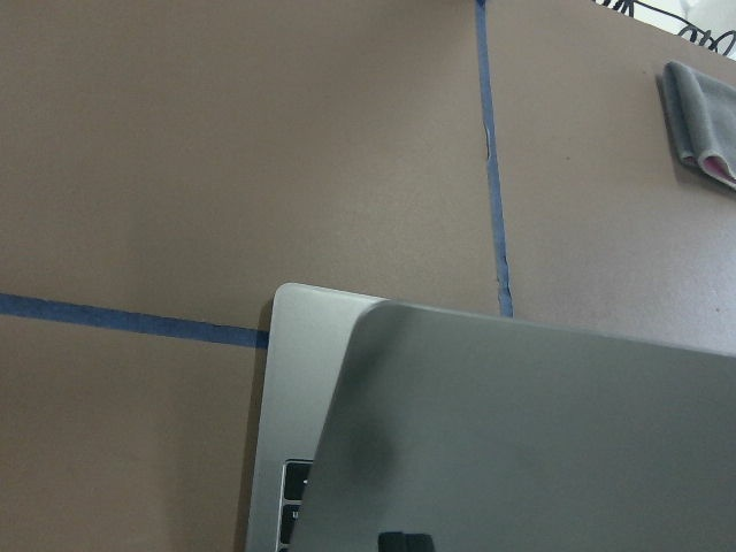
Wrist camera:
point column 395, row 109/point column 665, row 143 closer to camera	point column 395, row 109
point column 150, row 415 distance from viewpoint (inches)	10.1
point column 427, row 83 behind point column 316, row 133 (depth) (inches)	2.2
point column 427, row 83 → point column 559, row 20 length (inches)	7.7
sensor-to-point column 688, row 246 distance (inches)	17.7
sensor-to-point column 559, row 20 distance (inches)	20.1
